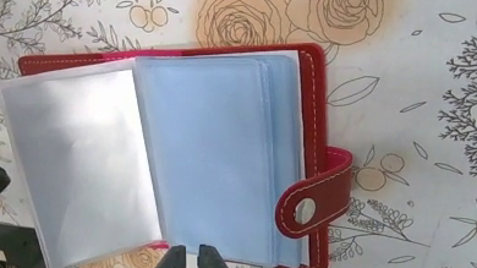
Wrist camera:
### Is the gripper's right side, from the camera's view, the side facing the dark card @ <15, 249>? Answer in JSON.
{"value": "no"}

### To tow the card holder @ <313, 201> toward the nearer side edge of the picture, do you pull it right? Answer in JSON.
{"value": "yes"}

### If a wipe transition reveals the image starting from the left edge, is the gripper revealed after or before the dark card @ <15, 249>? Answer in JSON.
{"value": "after"}

